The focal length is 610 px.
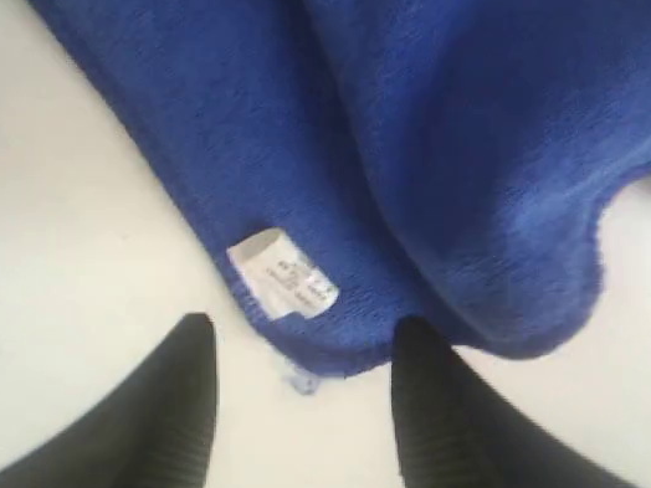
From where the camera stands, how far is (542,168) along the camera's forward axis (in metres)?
0.12

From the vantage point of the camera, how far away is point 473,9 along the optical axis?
0.13 meters

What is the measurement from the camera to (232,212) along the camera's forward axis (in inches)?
6.28

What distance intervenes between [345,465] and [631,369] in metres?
0.10

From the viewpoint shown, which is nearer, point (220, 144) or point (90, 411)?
point (90, 411)

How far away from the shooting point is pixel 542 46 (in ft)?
0.40

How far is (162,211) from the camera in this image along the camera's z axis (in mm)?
165

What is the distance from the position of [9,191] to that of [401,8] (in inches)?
4.33

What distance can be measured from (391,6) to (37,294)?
12.4 centimetres

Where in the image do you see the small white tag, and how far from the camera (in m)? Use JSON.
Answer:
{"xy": [282, 280], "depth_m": 0.164}

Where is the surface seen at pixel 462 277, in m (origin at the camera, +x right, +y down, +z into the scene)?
(0.030, 0.007, 0.138)

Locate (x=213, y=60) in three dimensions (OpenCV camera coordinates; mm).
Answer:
(-27, -44, 142)

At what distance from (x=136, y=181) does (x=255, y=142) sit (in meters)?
0.04

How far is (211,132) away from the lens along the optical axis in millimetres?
150

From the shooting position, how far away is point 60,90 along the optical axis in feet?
0.48

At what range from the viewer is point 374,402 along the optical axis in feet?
0.66

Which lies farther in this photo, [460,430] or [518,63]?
[518,63]

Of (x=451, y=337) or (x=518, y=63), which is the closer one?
(x=518, y=63)
